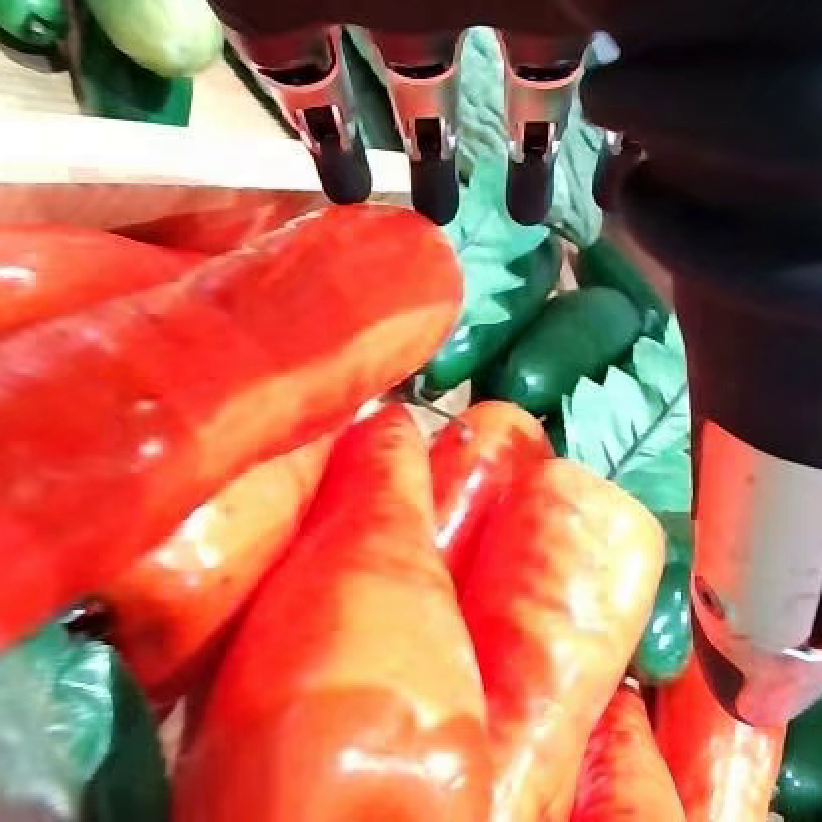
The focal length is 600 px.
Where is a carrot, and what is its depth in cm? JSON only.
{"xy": [28, 465], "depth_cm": 6.9}
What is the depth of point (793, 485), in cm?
7.0
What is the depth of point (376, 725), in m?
0.074
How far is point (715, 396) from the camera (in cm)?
7.1
